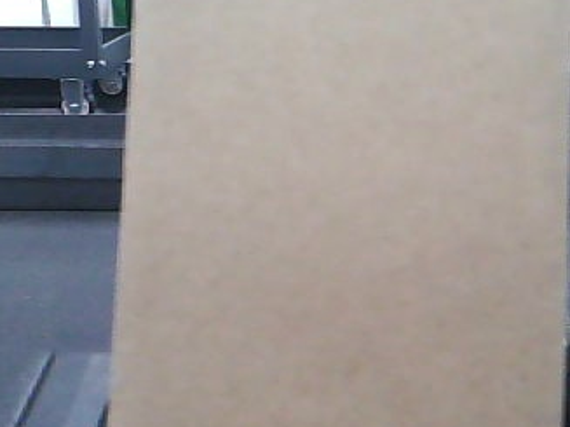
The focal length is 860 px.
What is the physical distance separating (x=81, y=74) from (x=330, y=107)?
169.7cm

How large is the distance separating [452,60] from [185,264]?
0.121ft

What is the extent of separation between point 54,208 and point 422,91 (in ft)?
3.130

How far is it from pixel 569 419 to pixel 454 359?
1.4 cm

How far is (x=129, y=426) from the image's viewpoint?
0.314ft

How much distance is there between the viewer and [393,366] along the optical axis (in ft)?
0.310

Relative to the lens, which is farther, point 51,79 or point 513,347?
point 51,79

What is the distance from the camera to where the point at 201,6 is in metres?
0.096

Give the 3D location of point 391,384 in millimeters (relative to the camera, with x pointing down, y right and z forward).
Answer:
(19, 12, 94)

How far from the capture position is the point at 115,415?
3.78 inches

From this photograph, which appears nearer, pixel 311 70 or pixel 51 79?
pixel 311 70

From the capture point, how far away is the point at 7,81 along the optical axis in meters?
1.830

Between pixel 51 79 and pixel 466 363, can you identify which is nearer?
pixel 466 363

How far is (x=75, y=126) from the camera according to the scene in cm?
113.0

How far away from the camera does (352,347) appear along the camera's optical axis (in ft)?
0.311

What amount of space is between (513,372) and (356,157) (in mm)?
29

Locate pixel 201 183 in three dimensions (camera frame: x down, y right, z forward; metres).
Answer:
(-0.003, -0.009, 0.096)

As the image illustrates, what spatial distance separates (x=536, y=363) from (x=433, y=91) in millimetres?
31

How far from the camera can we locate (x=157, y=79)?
9.6 centimetres

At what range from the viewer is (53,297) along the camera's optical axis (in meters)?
0.800

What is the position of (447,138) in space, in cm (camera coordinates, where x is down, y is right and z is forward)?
(-0.8, 1.8, 9.4)
